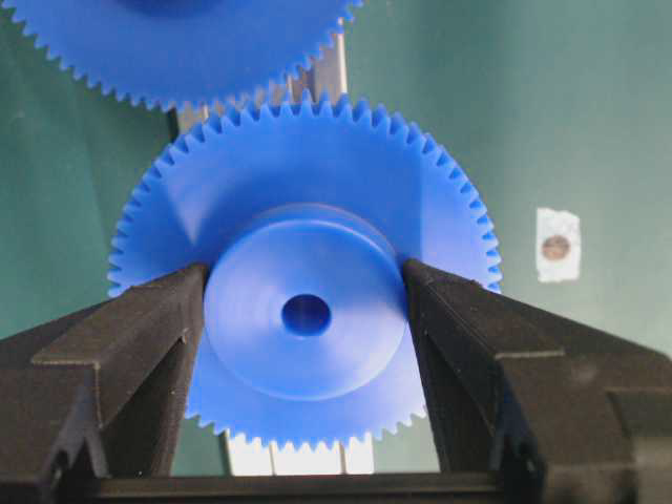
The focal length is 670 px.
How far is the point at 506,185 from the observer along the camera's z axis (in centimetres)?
27.3

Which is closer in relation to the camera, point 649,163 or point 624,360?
point 624,360

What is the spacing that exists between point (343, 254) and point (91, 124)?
0.529 ft

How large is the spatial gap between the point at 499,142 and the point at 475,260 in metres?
0.117

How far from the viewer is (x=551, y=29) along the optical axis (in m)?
0.252

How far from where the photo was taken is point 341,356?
0.159 m

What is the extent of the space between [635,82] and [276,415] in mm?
192

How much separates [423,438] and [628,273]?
0.389 feet

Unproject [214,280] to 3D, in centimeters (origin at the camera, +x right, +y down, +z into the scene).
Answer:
(-2.5, 0.8, 15.4)

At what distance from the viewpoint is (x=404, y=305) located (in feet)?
0.511

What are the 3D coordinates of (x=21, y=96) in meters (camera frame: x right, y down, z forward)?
(-0.121, -0.061, 0.267)

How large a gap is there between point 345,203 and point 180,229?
4.1 centimetres

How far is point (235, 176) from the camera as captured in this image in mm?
158

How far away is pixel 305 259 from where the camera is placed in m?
0.153

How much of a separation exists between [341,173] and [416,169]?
0.018 meters

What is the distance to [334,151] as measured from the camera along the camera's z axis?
0.515 feet

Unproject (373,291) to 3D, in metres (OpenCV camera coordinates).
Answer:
(0.011, 0.010, 0.155)

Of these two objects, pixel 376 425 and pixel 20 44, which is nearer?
pixel 376 425

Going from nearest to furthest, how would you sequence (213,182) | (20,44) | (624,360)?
1. (624,360)
2. (213,182)
3. (20,44)

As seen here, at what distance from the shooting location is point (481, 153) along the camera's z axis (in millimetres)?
269

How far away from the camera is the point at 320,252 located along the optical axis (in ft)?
0.500

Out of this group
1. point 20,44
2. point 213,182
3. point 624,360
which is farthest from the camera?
point 20,44

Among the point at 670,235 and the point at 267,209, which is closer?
the point at 267,209
